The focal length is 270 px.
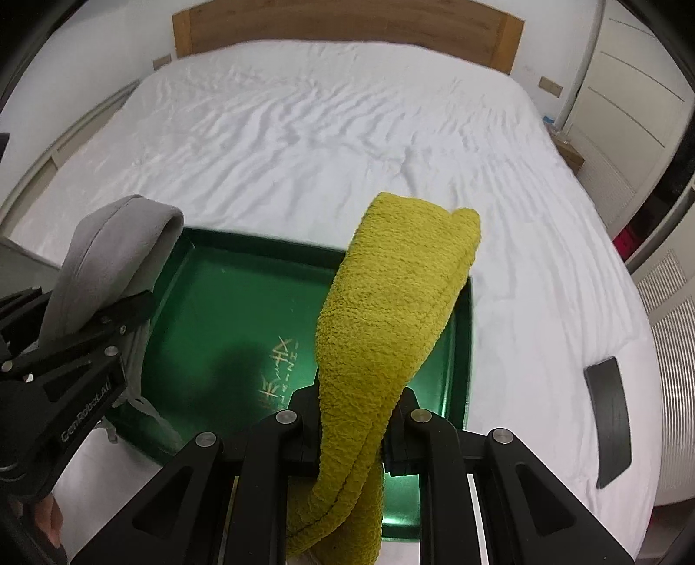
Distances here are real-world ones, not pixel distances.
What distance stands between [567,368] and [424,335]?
10.83 inches

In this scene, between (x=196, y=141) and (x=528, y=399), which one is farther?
(x=196, y=141)

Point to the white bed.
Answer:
(330,144)

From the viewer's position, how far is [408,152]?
15.50 inches

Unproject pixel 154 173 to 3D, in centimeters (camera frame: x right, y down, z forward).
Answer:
(-33.5, -20.7, 33.4)

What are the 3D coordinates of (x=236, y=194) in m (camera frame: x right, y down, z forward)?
(-0.148, -0.128, 0.306)

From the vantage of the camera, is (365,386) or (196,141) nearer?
(365,386)

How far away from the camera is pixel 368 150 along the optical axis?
38.6cm

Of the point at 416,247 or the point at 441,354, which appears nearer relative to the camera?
the point at 416,247

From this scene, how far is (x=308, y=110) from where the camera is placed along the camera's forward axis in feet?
1.523

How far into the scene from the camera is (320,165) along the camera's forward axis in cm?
35.1

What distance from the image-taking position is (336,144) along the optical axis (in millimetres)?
388

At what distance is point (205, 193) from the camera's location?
0.304 metres

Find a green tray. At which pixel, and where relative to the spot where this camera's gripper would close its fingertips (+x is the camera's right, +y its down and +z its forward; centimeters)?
(226, 313), offset (-11.7, -2.1, 10.1)

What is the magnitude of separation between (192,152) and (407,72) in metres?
0.676

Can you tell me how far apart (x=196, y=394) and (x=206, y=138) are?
1.479 ft

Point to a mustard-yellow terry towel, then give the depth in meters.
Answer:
(391,313), 0.085 meters

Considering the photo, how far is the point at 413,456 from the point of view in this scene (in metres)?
0.065

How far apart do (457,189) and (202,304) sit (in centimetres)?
35.7

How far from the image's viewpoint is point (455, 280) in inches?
3.69
